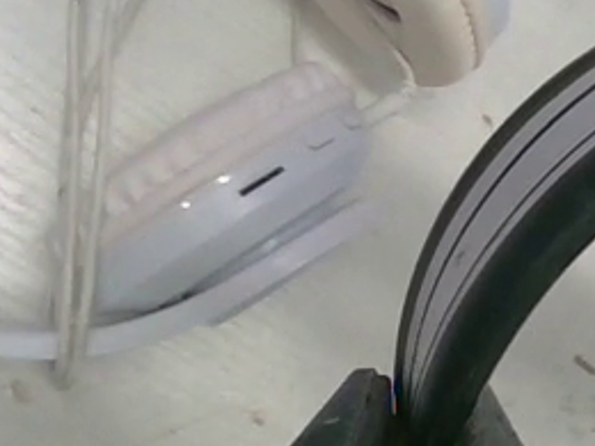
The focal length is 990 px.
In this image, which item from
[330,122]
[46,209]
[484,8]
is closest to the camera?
[330,122]

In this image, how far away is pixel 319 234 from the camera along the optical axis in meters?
0.255

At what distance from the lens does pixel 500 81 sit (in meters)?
0.351

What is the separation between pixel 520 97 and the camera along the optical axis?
1.158 feet

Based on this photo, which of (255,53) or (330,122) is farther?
(255,53)

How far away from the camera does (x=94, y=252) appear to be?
248 millimetres

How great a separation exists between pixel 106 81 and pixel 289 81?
75mm

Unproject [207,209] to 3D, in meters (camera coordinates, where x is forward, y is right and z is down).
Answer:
(0.242, -0.020, -0.003)

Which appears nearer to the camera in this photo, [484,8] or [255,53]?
[484,8]

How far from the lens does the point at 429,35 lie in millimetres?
285

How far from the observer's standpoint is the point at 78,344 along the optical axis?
0.260 meters

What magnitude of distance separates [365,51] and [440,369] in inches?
8.95

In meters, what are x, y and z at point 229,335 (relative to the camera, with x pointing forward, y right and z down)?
(0.320, -0.020, 0.036)

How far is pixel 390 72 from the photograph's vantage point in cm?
33.8

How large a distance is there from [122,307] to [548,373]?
0.168m

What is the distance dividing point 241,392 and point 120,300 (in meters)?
0.078

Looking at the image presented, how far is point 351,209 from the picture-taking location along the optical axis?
262 millimetres

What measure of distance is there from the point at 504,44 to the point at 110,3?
13.4cm

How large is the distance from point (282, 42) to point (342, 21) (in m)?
0.021

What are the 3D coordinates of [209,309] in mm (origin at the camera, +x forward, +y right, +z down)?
(255, -21, 22)

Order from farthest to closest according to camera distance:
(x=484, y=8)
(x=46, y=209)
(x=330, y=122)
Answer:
1. (x=46, y=209)
2. (x=484, y=8)
3. (x=330, y=122)

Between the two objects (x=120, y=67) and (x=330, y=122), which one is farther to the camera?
(x=120, y=67)

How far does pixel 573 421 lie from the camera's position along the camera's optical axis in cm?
35.3
